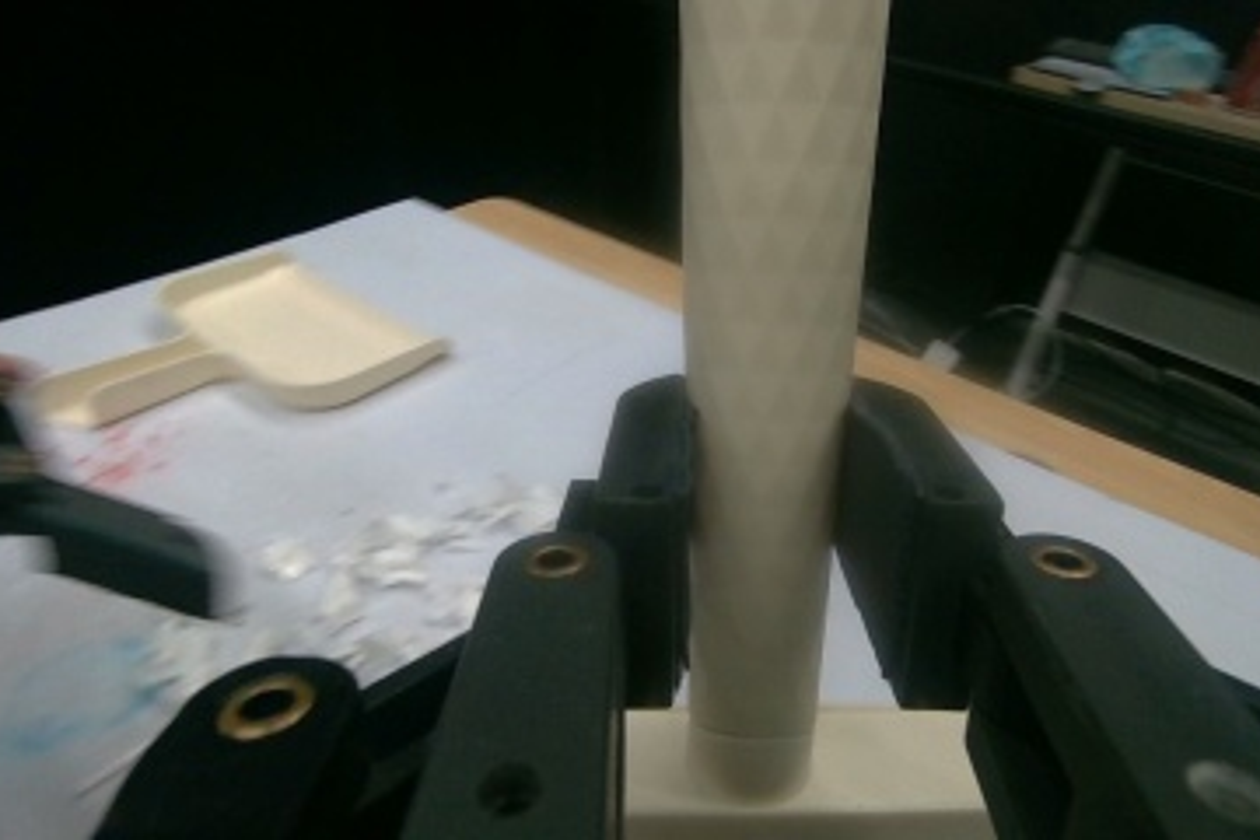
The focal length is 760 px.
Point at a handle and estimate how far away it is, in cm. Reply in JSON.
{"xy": [103, 393], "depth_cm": 38.3}
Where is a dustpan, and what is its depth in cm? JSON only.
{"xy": [285, 334], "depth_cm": 47.4}
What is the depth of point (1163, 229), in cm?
147.3
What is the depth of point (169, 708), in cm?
27.5
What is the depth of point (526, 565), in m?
0.073
